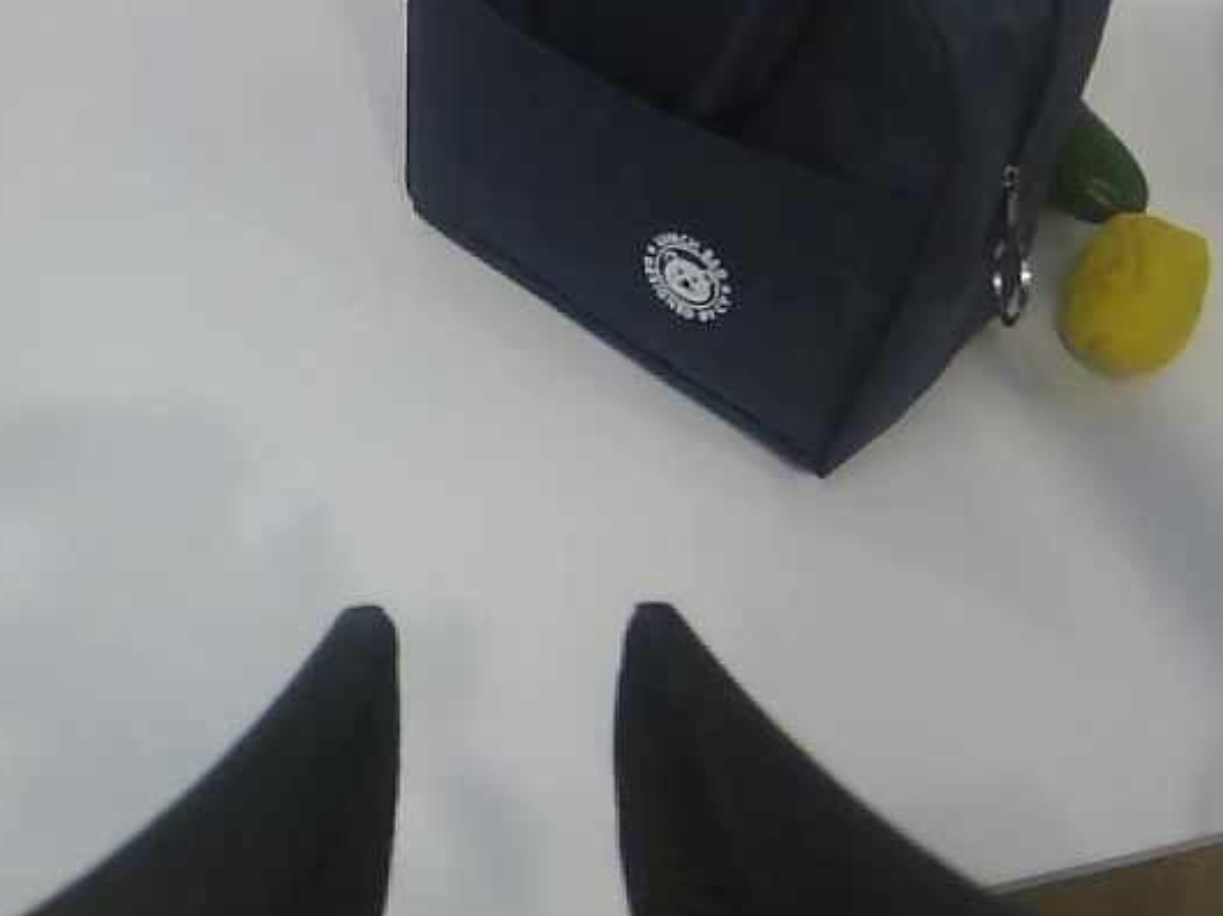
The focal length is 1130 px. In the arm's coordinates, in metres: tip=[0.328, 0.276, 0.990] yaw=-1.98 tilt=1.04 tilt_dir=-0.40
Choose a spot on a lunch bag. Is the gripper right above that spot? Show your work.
Lunch bag: pixel (738, 123)
Spot straight below the gripper: below the picture
Gap right in the picture ≈ 0.069 m
Gap up in the picture ≈ 0.214 m
Picture right, in the arm's axes = (cos(yaw), sin(yaw)) = (cos(-1.98), sin(-1.98)) = (-0.398, -0.917)
Picture up, in the arm's axes = (-sin(yaw), cos(yaw)) = (0.917, -0.398)
Move = gap right · picture right + gap up · picture up = 0.069 · (-0.398, -0.917) + 0.214 · (0.917, -0.398) = (0.169, -0.148) m
Target = tip + move = (0.328, 0.276) + (0.169, -0.148) = (0.497, 0.128) m
Distance to move = √(0.169² + (-0.148)²) = 0.225 m
Lined up (within 0.02 m)? 0.225 ≥ 0.02, so no
